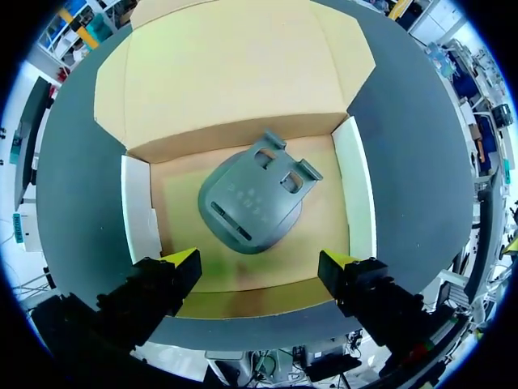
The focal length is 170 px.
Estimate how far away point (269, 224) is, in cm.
12.5
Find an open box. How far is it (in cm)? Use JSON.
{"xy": [356, 186], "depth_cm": 12.3}
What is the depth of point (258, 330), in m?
0.139
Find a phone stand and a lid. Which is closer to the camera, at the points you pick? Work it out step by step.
Phone stand: pixel (252, 203), depth: about 12.6 cm
Lid: pixel (235, 73), depth: about 9.9 cm
Comparison: 9.9 < 12.6
Closer: lid
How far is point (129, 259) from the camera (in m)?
0.141
